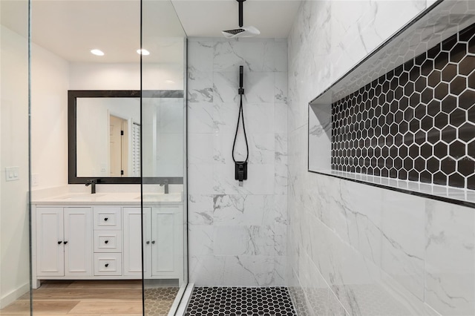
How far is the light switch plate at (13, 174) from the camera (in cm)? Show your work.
Endpoints: (12, 166), (12, 180)
Physical size ≈ 5.3 cm
Size in pixels = 180 - 166 = 14 px
Focal length ≈ 270 px
Depth = focal length · physical size / size in pixels = 270 · 5.3 / 14 = 102.2 cm
